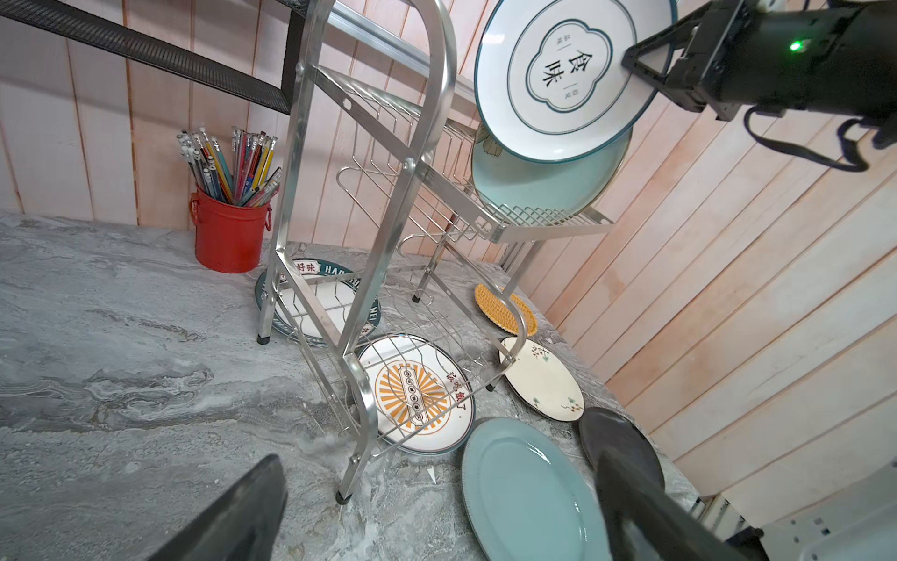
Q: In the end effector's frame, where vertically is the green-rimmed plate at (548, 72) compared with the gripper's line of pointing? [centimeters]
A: Approximately 13.4 cm up.
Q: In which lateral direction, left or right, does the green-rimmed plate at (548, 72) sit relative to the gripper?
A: Right!
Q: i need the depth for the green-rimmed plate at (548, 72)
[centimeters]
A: Roughly 36.0 cm.
